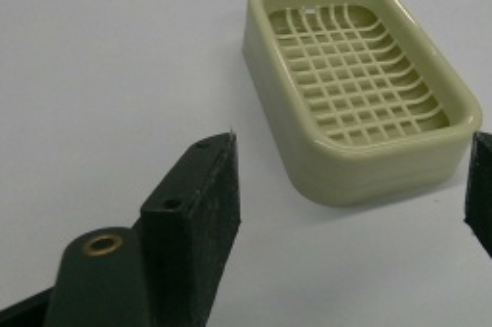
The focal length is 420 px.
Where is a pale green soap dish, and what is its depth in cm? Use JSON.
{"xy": [373, 112], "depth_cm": 19.4}
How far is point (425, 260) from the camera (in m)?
0.17
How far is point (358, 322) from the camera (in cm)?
15.0
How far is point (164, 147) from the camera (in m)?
0.19
